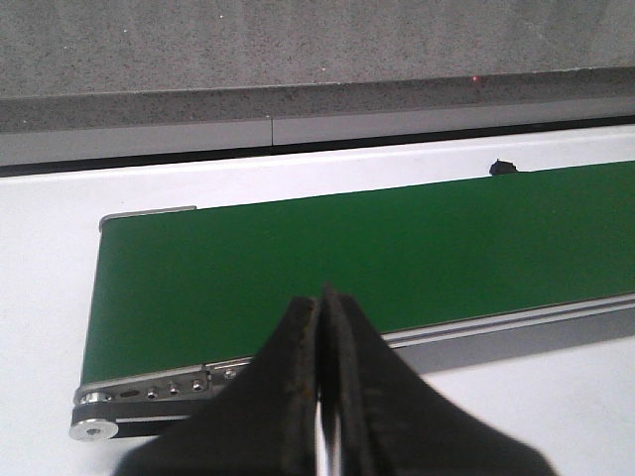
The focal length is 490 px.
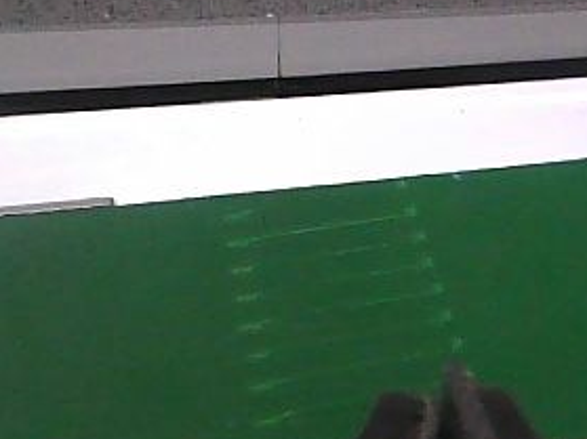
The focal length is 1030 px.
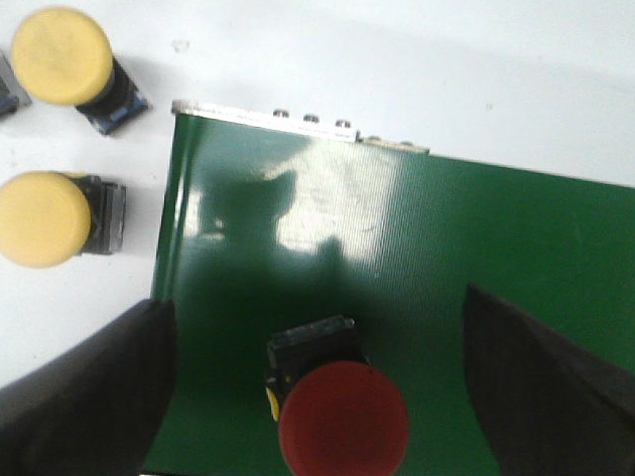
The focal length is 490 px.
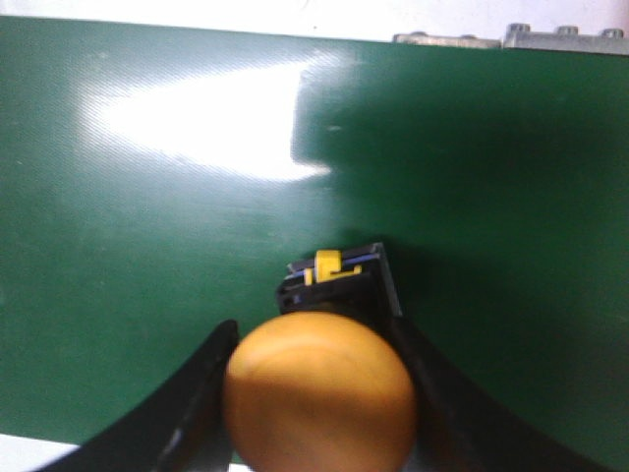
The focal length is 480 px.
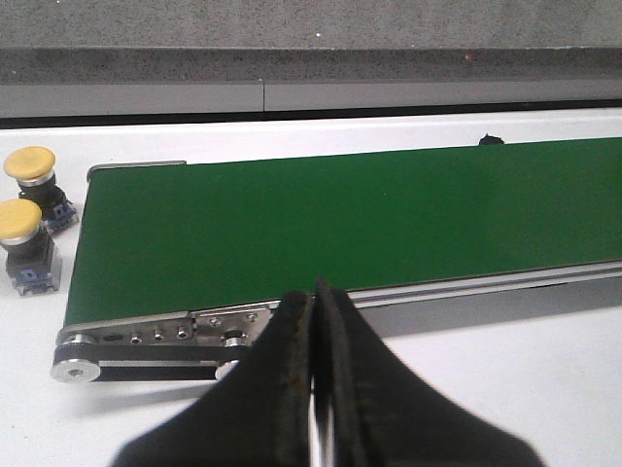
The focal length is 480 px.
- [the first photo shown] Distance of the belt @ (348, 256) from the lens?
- I'd say 15.4 in.
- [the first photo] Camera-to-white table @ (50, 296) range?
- 16.9 in, roughly.
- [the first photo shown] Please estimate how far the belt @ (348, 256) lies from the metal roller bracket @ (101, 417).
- That's roughly 8.0 in.
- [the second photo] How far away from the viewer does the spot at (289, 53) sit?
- Roughly 23.3 in from the viewpoint.
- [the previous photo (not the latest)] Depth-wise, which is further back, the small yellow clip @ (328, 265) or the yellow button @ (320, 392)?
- The small yellow clip is deeper.
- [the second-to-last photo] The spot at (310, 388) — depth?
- About 3.3 in from the camera.
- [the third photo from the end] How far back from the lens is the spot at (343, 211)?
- The spot at (343, 211) sits about 8.5 in away.
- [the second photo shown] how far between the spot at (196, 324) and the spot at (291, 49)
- roughly 9.6 in
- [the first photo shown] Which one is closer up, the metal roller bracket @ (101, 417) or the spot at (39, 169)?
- the metal roller bracket @ (101, 417)
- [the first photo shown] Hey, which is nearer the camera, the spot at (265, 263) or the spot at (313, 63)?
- Closer: the spot at (265, 263)
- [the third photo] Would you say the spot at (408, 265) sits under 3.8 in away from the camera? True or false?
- False
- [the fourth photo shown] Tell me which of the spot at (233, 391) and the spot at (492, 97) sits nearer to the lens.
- The spot at (233, 391) is closer.
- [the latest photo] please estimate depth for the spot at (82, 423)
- The spot at (82, 423) sits about 12.6 in away.
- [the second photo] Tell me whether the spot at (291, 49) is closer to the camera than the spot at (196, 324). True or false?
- False
